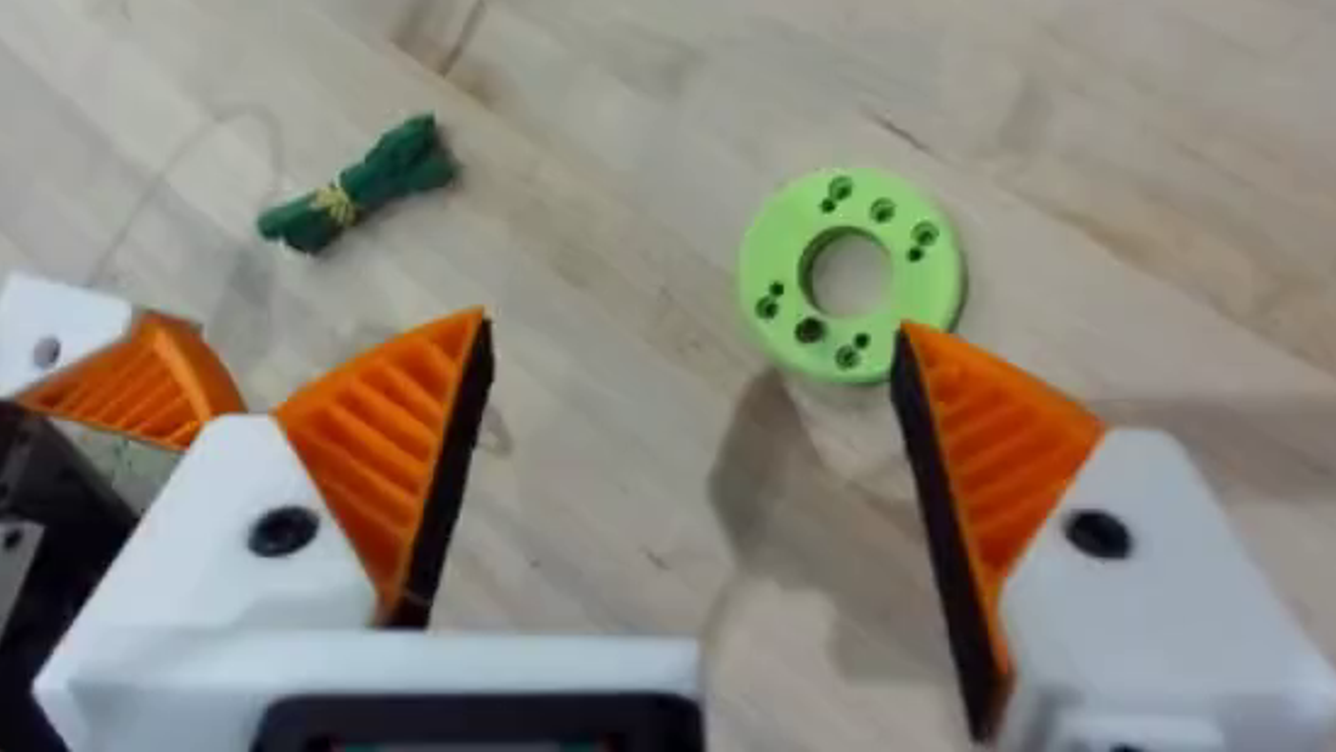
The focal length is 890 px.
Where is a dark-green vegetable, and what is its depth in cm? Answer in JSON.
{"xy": [361, 183], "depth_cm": 43.2}
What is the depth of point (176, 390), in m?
0.274
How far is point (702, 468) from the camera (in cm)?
38.2
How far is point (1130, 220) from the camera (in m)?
0.342
